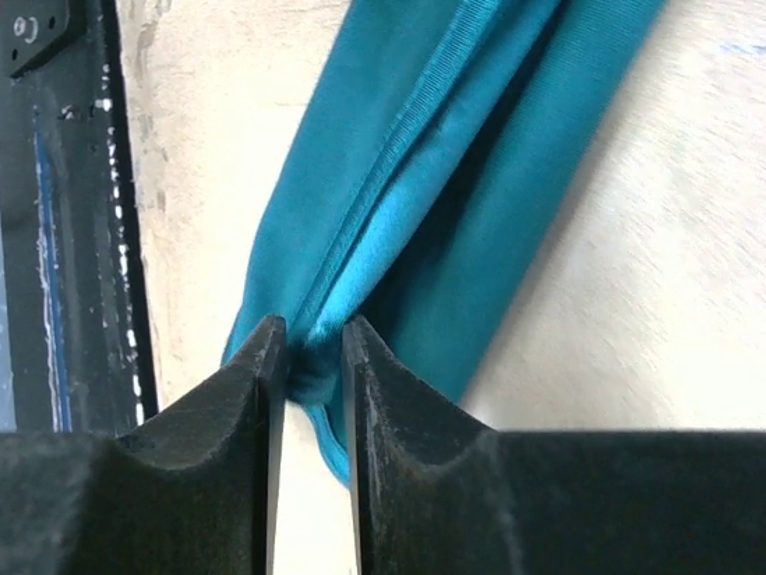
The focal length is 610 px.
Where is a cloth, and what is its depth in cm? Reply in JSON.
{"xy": [502, 9], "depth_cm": 14.1}
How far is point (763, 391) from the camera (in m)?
0.126
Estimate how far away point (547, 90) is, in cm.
14.4
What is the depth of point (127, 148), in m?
0.280
